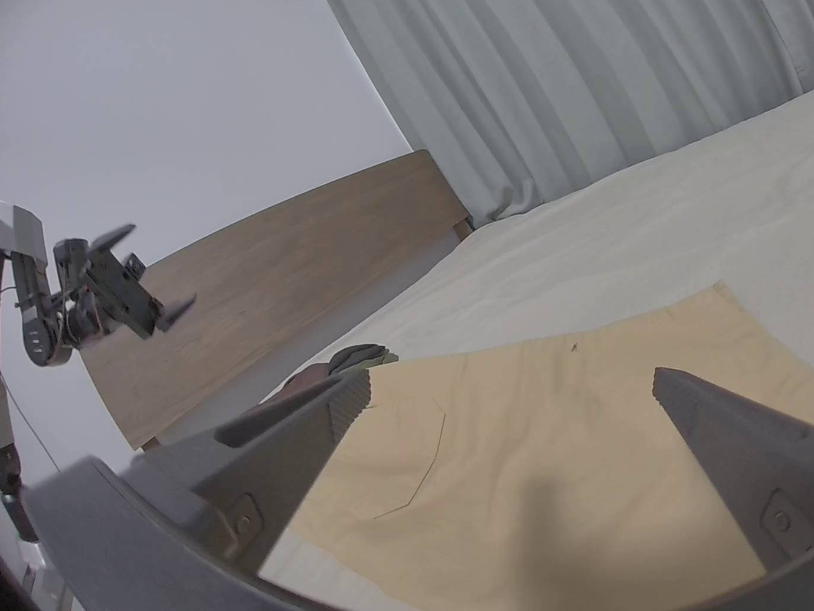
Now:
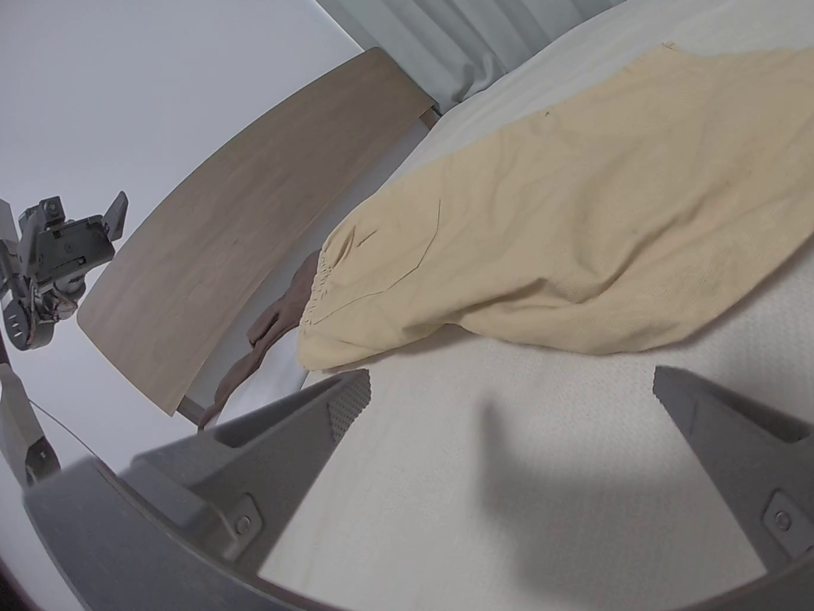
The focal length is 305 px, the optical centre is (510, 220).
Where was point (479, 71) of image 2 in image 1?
[517, 195]
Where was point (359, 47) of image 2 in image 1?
[408, 146]
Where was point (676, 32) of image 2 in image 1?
[727, 248]
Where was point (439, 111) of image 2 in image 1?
[472, 225]
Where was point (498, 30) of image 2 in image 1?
[542, 160]
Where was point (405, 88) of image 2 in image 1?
[444, 196]
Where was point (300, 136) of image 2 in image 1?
[331, 224]
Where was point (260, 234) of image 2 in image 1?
[268, 312]
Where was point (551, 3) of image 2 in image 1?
[596, 143]
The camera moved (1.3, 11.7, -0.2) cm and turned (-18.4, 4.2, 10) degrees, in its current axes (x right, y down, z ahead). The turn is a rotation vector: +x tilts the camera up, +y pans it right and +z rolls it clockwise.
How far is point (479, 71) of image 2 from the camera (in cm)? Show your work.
In image 1: (517, 195)
Lens distortion: too large to triangulate
Estimated depth ≈ 119.3 cm
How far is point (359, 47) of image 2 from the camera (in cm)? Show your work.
In image 1: (408, 146)
Lens distortion: too large to triangulate
Estimated depth ≈ 120.3 cm
